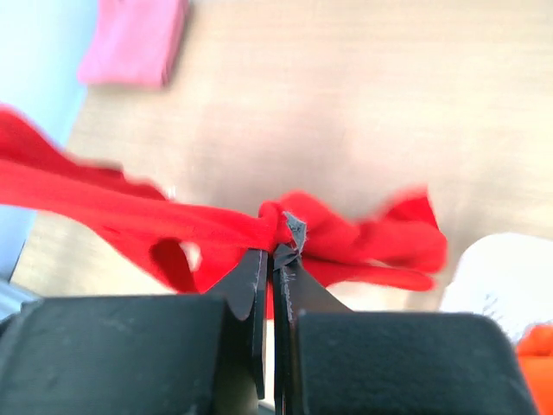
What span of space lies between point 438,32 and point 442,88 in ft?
0.322

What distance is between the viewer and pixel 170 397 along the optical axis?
0.095ft

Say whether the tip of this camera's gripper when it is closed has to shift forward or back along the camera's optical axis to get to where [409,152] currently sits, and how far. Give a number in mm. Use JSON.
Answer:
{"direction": "forward", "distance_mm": 336}

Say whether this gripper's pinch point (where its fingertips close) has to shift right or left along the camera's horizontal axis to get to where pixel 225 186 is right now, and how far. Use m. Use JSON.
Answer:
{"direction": "left", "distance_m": 0.087}

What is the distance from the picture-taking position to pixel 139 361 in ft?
0.101

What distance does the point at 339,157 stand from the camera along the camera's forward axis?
0.520 m

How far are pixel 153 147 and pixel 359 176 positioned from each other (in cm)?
40.1

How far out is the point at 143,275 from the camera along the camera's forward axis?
589mm

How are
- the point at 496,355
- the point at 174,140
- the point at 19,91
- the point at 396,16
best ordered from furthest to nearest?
the point at 19,91
the point at 174,140
the point at 396,16
the point at 496,355

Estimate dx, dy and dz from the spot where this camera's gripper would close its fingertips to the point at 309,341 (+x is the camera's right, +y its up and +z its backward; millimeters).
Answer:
(6, 5, 116)

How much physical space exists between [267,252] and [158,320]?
93 millimetres

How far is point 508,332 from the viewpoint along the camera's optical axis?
0.382 metres

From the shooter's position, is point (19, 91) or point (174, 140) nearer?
point (174, 140)

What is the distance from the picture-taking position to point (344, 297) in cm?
46.7

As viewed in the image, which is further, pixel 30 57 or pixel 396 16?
pixel 30 57

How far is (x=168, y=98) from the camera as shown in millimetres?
675

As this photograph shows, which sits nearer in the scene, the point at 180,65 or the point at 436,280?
the point at 436,280

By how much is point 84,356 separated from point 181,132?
25.55 inches

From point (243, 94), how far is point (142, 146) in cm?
22.8

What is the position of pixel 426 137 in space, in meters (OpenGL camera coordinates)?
(0.213, 0.099, -0.483)

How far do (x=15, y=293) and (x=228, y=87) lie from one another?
600 millimetres

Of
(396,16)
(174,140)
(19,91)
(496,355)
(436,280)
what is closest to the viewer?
(496,355)

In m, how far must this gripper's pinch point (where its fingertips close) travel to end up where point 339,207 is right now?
0.364

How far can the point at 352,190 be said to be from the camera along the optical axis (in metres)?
0.501

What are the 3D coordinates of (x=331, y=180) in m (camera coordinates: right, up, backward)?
(0.081, 0.041, -0.516)

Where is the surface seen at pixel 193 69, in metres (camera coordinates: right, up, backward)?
(-0.169, 0.273, -0.670)

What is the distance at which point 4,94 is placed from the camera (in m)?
0.684
